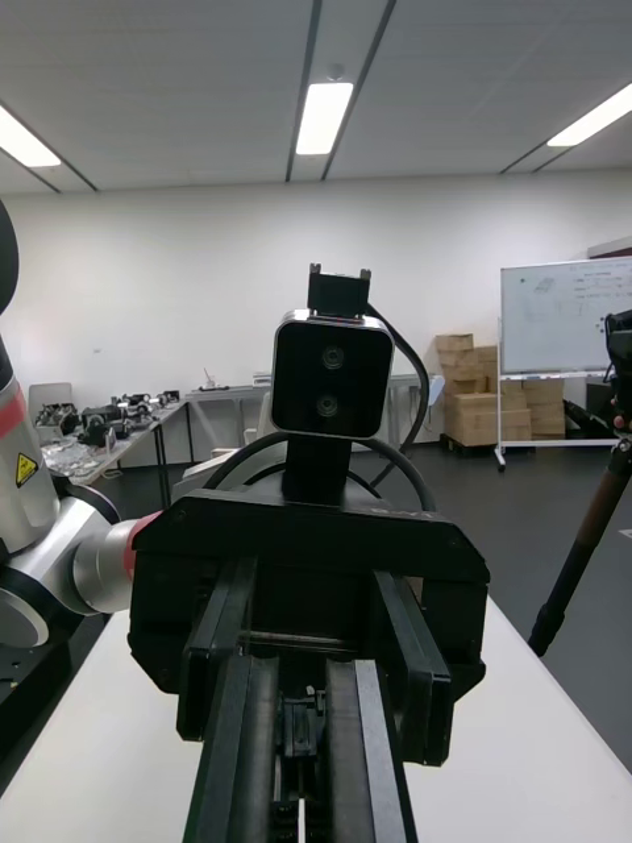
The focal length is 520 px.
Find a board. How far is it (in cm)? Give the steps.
Pixel: (547, 318)
Edge pixels: (564, 264), (568, 370)
Size in the image = √((568 − 564)² + (370 − 264)²) = 106 px
True size ≈ 88.4 cm
Depth = focal length × true size ÷ size in the image = 520 × 88.4 ÷ 106 = 433.7 cm
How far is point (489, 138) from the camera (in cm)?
418.1
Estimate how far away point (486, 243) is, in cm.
500.6
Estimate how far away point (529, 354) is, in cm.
439.0
